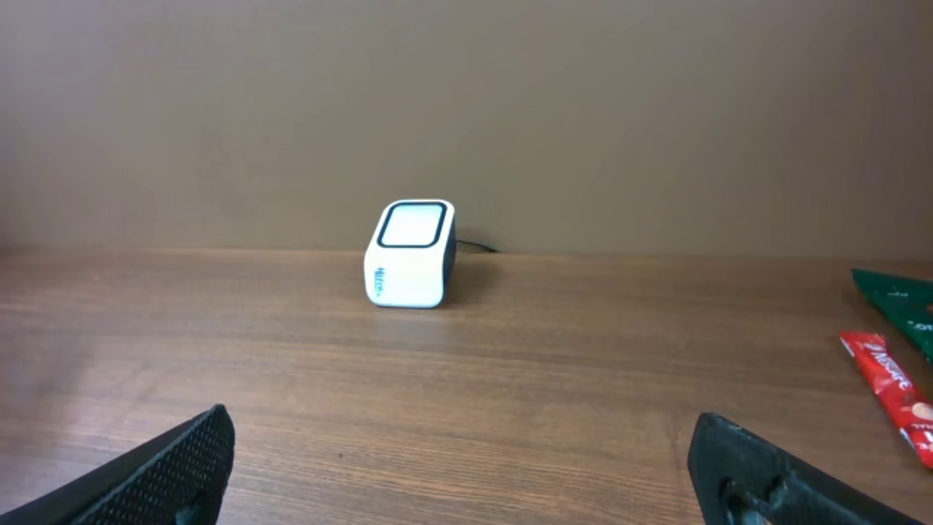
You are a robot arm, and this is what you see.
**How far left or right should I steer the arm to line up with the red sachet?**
For the red sachet: 310 mm to the right.

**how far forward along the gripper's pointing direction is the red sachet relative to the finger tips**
Approx. 185 mm.

